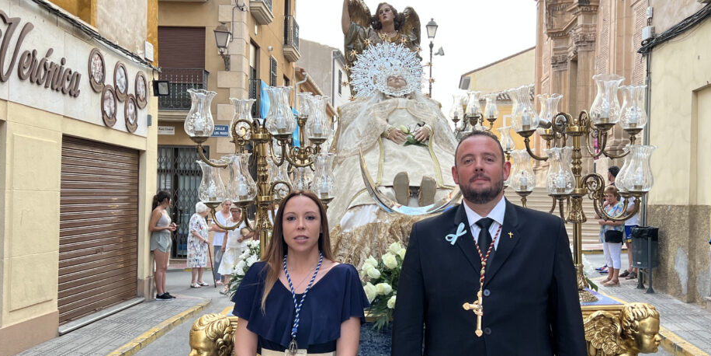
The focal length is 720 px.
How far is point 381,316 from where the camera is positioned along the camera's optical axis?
12.8ft

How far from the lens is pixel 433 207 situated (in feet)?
16.9

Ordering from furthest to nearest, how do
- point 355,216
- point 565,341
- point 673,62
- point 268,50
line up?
point 268,50 > point 673,62 > point 355,216 > point 565,341

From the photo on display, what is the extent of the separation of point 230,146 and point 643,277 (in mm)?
10796

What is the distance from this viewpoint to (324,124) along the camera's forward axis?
4.76 meters

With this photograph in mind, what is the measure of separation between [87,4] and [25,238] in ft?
10.8

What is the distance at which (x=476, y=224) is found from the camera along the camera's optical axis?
2639mm

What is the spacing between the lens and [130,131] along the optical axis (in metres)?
10.6

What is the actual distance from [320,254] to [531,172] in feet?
7.33

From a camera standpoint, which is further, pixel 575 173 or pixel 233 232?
pixel 233 232

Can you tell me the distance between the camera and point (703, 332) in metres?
7.96

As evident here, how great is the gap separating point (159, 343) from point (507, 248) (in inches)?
267

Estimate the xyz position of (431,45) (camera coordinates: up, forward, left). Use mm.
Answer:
(2763, 15190, -1602)

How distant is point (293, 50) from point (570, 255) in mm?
25375

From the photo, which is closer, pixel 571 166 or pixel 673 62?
pixel 571 166

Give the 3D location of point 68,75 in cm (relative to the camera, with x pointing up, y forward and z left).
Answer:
(117, 851, 330)

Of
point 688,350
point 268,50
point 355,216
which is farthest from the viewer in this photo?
point 268,50

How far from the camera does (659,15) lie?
11464 millimetres

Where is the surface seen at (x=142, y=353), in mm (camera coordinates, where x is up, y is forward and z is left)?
(-1911, 7936, 2322)

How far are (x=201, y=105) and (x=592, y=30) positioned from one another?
2098 centimetres

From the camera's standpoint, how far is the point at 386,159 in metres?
6.01

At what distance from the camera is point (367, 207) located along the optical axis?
5355 mm

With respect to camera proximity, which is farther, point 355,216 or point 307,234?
point 355,216
